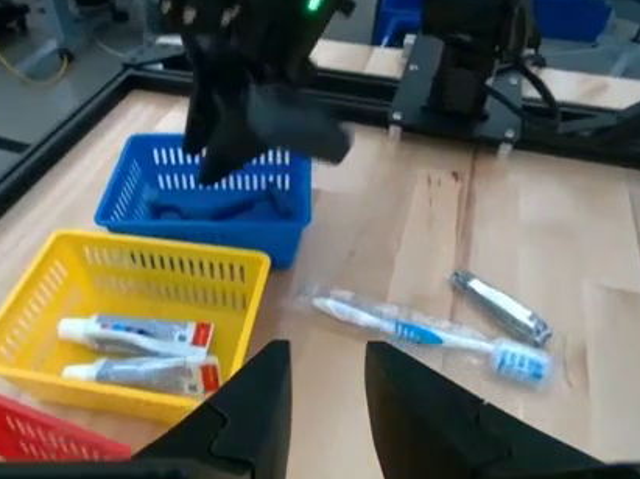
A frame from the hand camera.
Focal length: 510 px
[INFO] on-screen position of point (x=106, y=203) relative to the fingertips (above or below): above
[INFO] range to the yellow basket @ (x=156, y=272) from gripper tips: 26 cm
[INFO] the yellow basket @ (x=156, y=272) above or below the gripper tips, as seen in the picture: above
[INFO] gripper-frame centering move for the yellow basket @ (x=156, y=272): 10 cm left / 6 cm down
